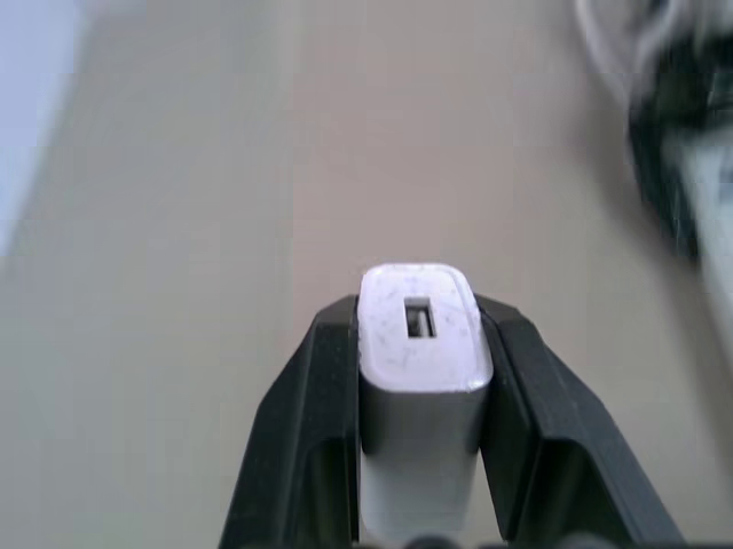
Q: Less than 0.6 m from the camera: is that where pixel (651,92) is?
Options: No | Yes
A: Yes
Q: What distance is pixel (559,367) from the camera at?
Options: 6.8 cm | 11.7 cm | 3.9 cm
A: 6.8 cm
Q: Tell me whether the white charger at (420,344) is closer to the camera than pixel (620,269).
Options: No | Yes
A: Yes
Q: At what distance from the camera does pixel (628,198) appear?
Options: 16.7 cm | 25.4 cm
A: 25.4 cm
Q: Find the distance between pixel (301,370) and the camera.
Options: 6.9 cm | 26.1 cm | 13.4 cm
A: 6.9 cm
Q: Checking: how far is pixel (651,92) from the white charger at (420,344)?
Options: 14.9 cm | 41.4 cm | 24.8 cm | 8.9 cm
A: 24.8 cm
